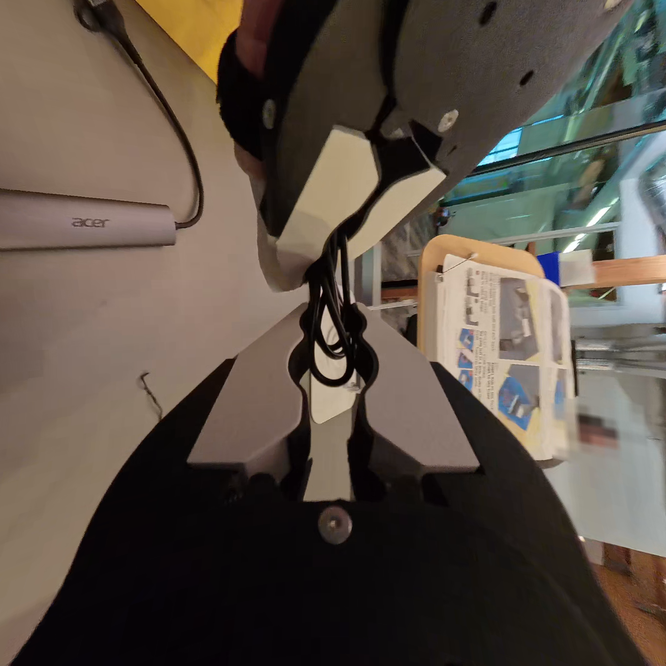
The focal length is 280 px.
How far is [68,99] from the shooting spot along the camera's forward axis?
169mm

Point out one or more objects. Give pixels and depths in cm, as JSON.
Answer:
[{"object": "grey hub", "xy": [86, 223], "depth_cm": 16.3}]

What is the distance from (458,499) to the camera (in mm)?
57

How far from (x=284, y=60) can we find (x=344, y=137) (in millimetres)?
21

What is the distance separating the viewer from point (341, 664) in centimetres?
3.6

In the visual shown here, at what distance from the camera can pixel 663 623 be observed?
13.604 feet

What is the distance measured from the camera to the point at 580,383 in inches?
148.44

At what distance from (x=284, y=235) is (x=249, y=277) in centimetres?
22.1

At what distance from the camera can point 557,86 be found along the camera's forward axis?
0.280ft

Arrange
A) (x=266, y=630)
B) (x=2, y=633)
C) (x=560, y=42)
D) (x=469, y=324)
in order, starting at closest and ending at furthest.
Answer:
(x=266, y=630)
(x=560, y=42)
(x=2, y=633)
(x=469, y=324)

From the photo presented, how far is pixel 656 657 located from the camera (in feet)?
12.364

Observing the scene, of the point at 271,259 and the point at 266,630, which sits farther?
the point at 271,259

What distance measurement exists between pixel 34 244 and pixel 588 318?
4.432 metres

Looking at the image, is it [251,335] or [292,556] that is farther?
[251,335]

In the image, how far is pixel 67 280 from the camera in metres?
0.168

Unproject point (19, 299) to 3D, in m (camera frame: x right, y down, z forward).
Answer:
(-0.168, -0.018, 0.150)

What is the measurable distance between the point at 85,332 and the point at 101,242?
0.186ft

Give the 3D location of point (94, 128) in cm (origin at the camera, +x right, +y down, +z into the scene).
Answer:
(-15.4, -13.2, 18.1)
